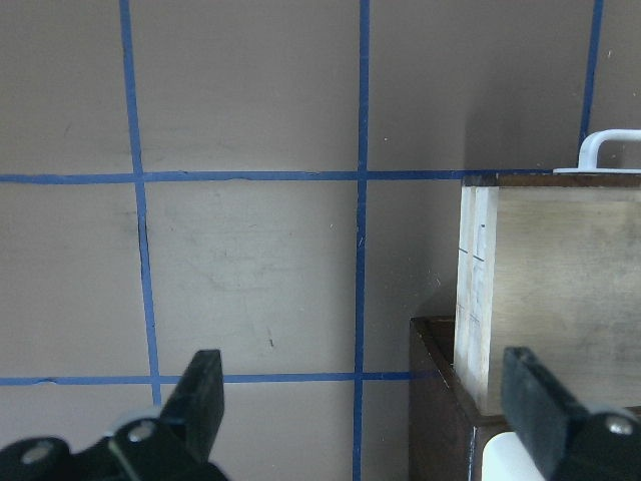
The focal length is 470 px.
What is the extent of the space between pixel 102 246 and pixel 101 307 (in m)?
0.070

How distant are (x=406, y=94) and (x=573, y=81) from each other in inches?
7.02

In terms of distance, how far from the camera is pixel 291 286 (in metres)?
0.527

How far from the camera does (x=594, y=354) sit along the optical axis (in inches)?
16.43

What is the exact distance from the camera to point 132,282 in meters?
0.520

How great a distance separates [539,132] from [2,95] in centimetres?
56.2

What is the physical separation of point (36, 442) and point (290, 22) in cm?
45.9

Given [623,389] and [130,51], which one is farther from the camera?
[130,51]

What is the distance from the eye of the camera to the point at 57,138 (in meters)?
0.487

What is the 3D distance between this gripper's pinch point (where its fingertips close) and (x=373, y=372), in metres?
0.410

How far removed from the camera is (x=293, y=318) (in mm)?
534

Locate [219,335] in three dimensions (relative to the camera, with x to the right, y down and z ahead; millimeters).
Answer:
(-125, 110, 535)

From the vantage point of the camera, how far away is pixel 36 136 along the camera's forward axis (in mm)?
486

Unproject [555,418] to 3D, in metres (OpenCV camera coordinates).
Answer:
(0.052, 0.041, 0.108)

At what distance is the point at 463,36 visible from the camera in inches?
18.91

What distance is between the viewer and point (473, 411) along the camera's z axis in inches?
13.70

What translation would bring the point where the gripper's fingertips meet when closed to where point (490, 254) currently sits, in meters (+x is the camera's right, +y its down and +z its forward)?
(0.110, -0.028, 0.192)

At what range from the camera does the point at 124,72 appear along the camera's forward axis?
1.563ft

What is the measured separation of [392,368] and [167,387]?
263mm

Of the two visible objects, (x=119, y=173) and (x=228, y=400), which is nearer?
(x=119, y=173)

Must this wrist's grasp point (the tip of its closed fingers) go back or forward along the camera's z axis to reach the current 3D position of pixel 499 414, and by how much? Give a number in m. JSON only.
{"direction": "forward", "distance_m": 0.192}

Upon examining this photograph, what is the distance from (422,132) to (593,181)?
204mm

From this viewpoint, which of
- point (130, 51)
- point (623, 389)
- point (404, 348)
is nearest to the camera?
point (623, 389)

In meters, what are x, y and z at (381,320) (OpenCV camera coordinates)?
(0.060, 0.093, 0.538)

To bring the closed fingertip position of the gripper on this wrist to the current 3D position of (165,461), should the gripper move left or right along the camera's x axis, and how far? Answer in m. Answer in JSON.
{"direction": "left", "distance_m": 0.041}

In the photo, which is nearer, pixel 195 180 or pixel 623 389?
pixel 623 389

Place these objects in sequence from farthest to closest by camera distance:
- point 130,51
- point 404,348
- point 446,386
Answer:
point 404,348
point 130,51
point 446,386
